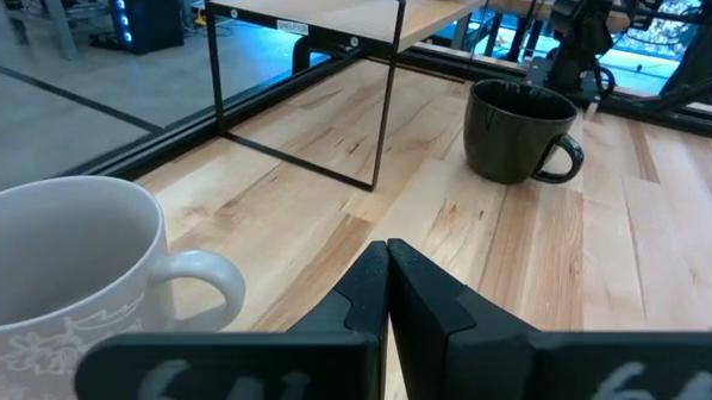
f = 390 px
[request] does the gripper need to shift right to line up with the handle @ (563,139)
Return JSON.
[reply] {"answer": true}
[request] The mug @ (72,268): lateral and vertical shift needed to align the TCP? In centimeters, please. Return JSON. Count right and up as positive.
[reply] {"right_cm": -18, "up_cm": -7}
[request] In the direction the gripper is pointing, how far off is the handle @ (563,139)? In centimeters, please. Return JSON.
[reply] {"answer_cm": 28}
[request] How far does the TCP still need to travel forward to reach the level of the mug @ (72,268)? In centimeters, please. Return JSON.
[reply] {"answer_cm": 11}
